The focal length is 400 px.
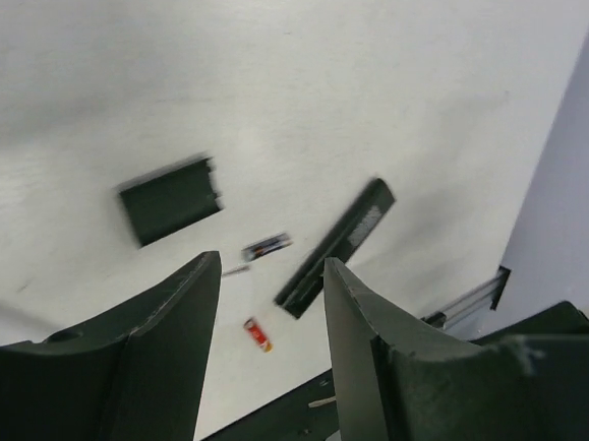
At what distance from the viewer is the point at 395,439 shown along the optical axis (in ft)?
0.207

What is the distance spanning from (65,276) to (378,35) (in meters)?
0.278

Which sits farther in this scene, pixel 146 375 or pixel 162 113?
pixel 162 113

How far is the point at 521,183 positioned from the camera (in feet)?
2.042

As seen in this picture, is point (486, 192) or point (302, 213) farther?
point (486, 192)

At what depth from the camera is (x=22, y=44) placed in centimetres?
17.4

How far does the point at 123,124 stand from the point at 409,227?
336 millimetres

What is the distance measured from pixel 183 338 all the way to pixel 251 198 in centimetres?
20.0

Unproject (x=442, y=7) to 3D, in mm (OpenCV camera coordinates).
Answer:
(126, -183, 342)

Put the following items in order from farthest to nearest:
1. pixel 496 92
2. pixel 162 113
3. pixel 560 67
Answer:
pixel 560 67 → pixel 496 92 → pixel 162 113

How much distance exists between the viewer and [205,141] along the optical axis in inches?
9.93

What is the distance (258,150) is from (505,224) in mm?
521

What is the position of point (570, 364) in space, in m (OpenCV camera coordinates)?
(0.022, 0.012, 0.033)

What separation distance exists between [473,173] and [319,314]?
0.268m

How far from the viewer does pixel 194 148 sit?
0.817 feet

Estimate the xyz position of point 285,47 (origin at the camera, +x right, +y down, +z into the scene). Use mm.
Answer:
(-6, -114, 260)

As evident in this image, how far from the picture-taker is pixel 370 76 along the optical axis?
1.053 feet

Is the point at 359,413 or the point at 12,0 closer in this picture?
the point at 359,413

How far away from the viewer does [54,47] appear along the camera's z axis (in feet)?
0.595

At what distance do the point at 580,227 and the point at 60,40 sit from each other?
732 mm

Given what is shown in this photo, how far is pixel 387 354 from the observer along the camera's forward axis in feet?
0.209

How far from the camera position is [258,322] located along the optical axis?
35.9cm

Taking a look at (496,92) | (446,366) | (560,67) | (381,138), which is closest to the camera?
(446,366)
